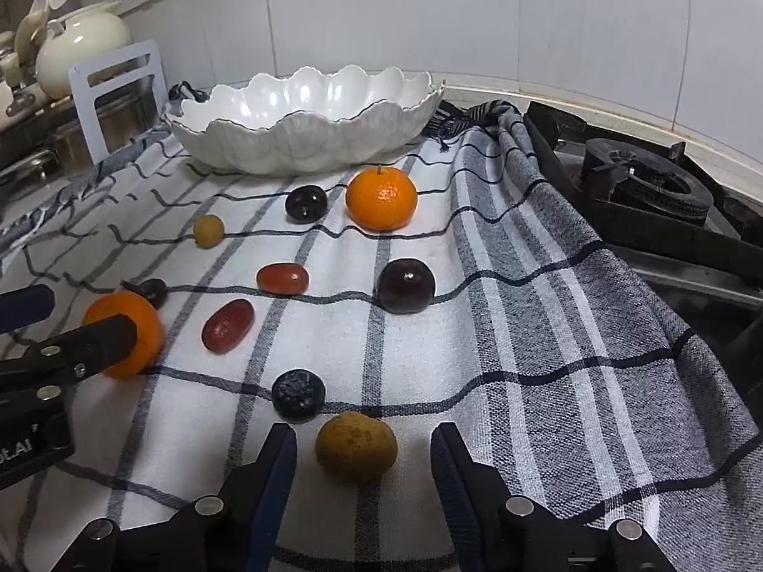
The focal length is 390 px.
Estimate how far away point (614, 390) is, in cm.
13.6
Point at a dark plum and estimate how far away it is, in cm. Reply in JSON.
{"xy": [406, 286], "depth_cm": 17.9}
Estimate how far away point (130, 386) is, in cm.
16.5
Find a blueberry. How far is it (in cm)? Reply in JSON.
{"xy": [298, 394], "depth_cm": 14.6}
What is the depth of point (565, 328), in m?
0.16
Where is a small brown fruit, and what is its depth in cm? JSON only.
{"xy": [356, 447], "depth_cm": 11.9}
